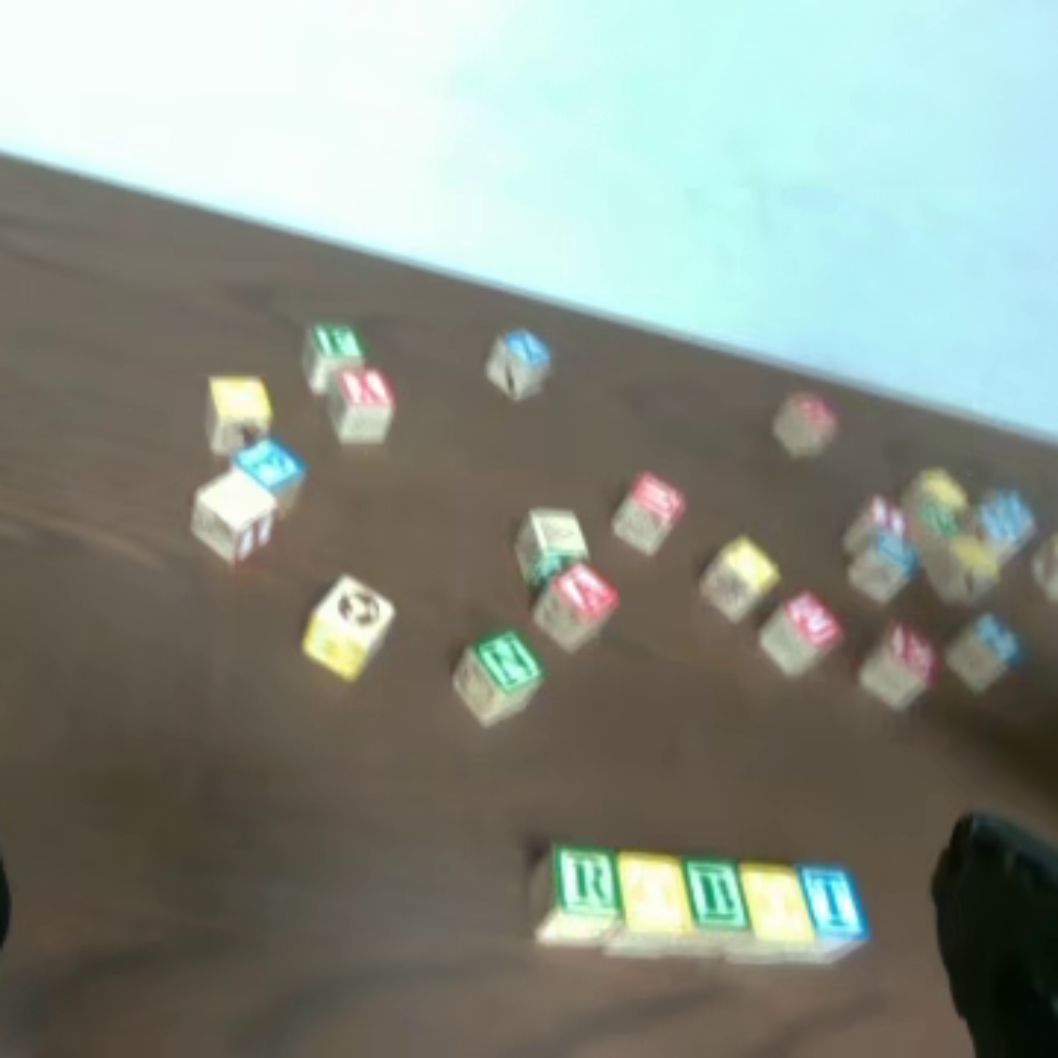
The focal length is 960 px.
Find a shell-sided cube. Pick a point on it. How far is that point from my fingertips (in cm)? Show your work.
Where the fingertips would meet: pixel (451, 868), depth ~ 9.5 cm
Shell-sided cube: pixel (739, 577), depth ~ 56.9 cm
Forward = object depth - fingertip depth = 56.9 - 9.5 = 47.4 cm
Right of the fingertips ~ 16.7 cm
Down from the fingertips ~ -0.5 cm
Distance = sqrt(forward**2 + right**2 + down**2) = sqrt(47.4**2 + 16.7**2 + (-0.5)**2) = 50.3 cm
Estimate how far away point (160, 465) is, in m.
0.524
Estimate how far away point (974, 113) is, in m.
0.675
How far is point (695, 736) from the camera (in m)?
0.511
